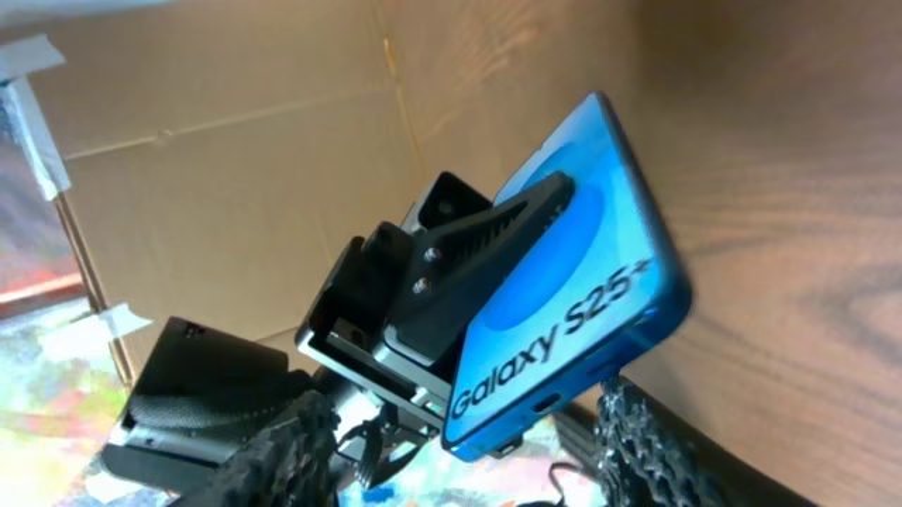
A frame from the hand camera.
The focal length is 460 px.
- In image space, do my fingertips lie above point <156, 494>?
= yes
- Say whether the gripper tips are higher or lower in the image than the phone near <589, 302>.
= lower
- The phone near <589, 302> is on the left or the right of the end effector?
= right
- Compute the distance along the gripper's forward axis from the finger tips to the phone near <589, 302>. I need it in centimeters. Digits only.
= 1.9
